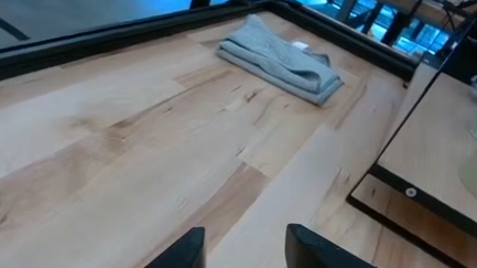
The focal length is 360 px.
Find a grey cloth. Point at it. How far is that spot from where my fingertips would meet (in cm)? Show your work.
Where the fingertips would meet: at (244, 241), depth ≈ 11.0 cm
Grey cloth: at (297, 70), depth ≈ 46.5 cm
Ahead = object depth - fingertip depth = 46.5 - 11.0 = 35.5 cm
Right of the fingertips ≈ 10.2 cm
Down from the fingertips ≈ -16.1 cm
Straight-line distance = √(ahead² + right² + down²) = √(35.5² + 10.2² + (-16.1)²) = 40.3 cm
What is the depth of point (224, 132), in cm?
33.9
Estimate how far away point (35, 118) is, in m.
0.276
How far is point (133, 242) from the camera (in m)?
0.221
